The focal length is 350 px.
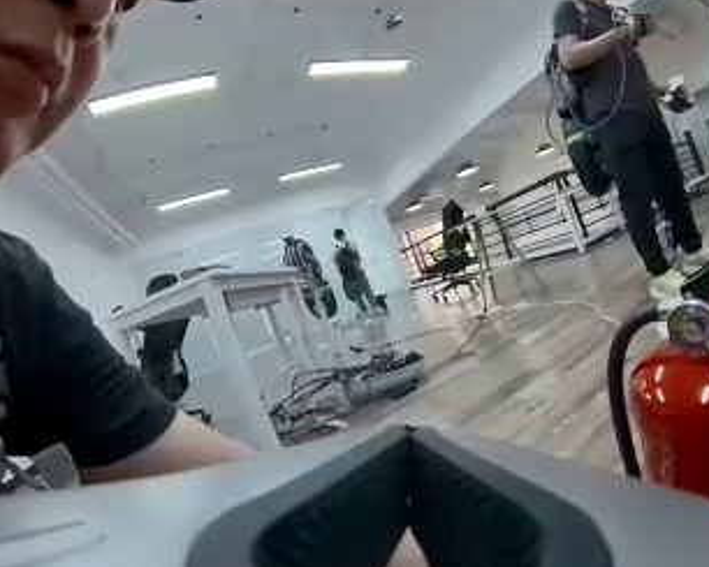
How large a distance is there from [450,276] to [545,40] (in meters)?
3.071

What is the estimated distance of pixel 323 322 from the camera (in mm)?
3436

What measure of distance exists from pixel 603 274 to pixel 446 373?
150.8 centimetres

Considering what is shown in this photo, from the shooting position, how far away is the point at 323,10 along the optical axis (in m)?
3.381

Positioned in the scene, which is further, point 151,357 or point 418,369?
point 151,357

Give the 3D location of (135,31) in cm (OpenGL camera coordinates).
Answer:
(-233.7, 249.0, -285.6)

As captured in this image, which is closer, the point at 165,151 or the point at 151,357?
the point at 151,357

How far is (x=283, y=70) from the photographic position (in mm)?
4276

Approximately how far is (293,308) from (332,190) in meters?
4.433

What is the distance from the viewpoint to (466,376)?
4.682ft

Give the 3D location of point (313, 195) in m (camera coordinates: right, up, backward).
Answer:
(-0.741, 1.554, -6.128)

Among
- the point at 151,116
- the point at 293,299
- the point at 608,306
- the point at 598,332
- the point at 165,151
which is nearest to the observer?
the point at 598,332

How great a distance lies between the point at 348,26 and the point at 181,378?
4216mm

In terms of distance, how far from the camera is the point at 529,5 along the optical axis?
301.7cm

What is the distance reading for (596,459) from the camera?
0.593m

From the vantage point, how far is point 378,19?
3681mm

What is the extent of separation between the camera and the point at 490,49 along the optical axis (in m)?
3.778

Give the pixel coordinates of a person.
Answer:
(626, 114)
